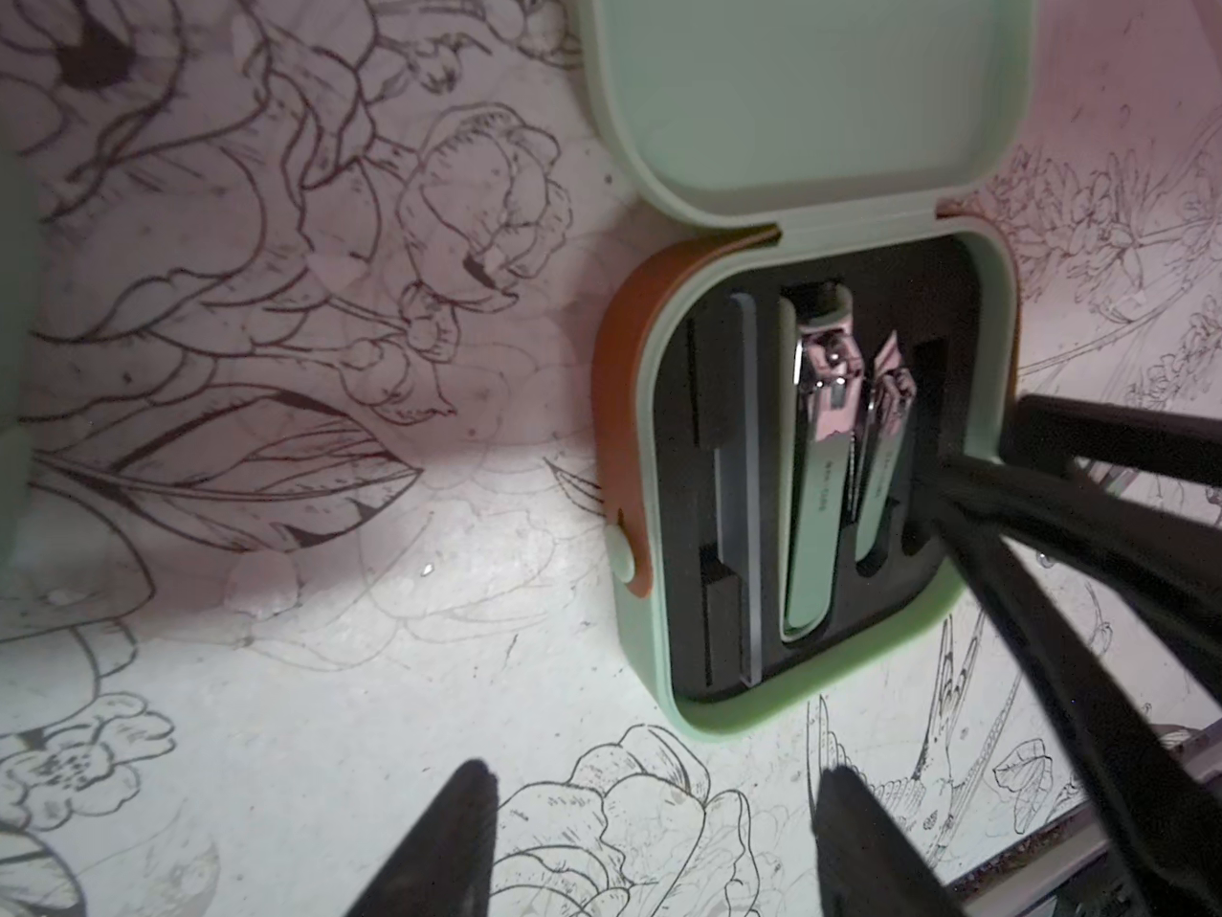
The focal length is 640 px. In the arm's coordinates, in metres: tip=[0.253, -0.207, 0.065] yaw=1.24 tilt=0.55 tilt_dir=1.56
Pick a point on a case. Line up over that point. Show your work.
Case: pixel (804, 14)
Going straight down, the gripper lands at: (537, 619)
Error right in the picture ~ 0.059 m
Error up in the picture ~ 0.113 m
Picture right, in the arm's axes = (cos(yaw), sin(yaw)) = (cos(1.24), sin(1.24)) = (0.325, 0.946)
Picture up, in the arm's axes = (-sin(yaw), cos(yaw)) = (-0.946, 0.325)
Move = error right * picture right + error up * picture up = 0.059 * (0.325, 0.946) + 0.113 * (-0.946, 0.325) = (-0.088, 0.093) m
New position = tip + move = (0.253, -0.207) + (-0.088, 0.093) = (0.165, -0.114) m
Distance to move = sqrt((-0.088)**2 + 0.093**2) = 0.128 m
Already lined up (within 0.02 m)? 0.128 >= 0.02, so no
